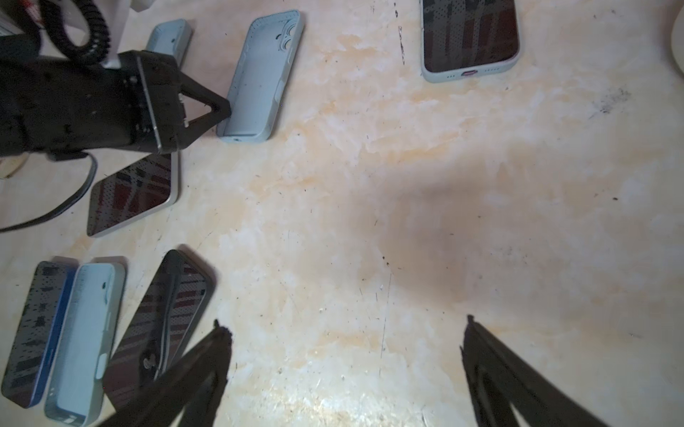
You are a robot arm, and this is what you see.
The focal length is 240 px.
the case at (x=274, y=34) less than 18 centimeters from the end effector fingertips nope
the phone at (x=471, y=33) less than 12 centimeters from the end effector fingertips nope
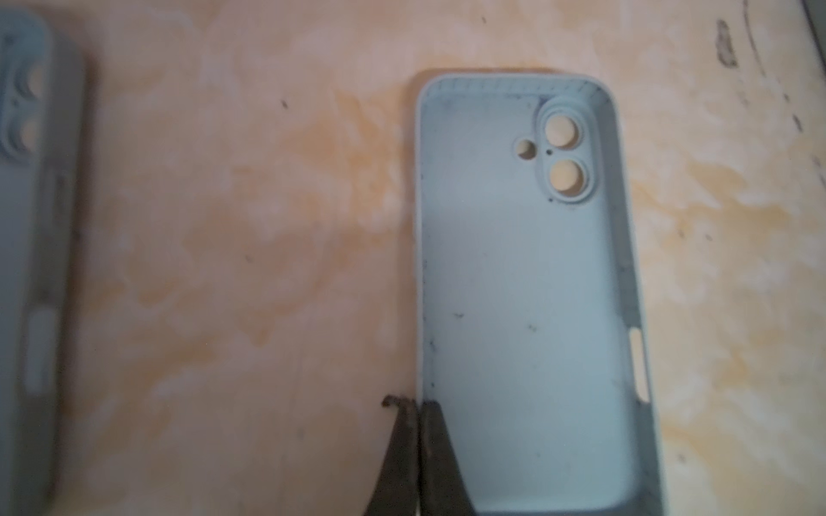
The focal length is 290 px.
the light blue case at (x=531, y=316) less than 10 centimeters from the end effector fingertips yep
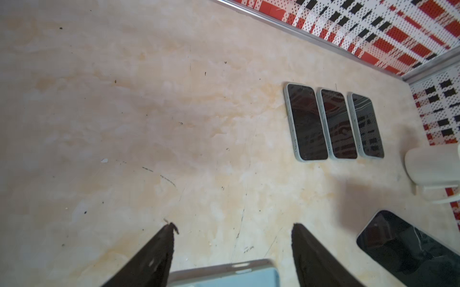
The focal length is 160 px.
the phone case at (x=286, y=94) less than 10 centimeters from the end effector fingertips nope
